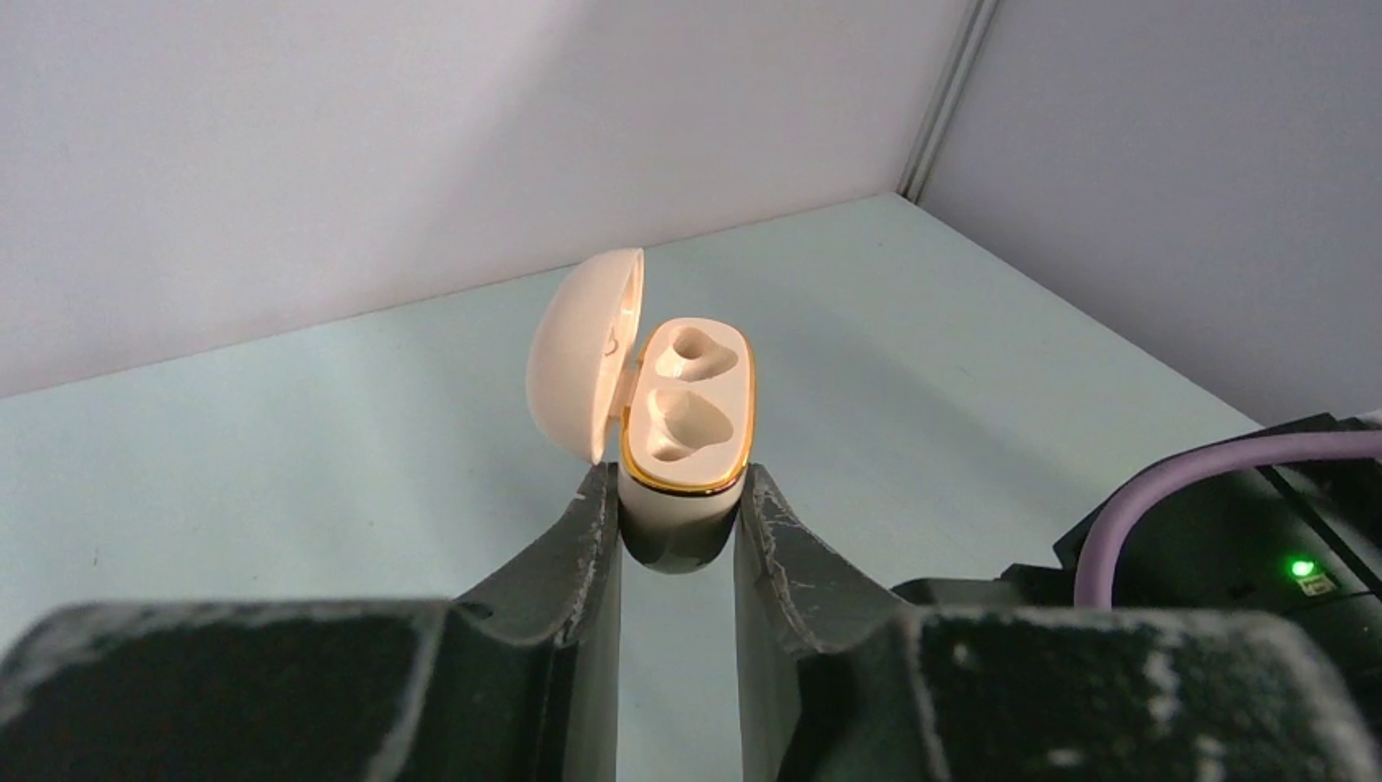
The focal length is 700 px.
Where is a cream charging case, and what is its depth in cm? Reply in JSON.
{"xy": [673, 395], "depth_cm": 13.3}
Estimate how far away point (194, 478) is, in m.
0.472
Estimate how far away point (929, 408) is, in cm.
65.6
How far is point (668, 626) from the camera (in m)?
0.450
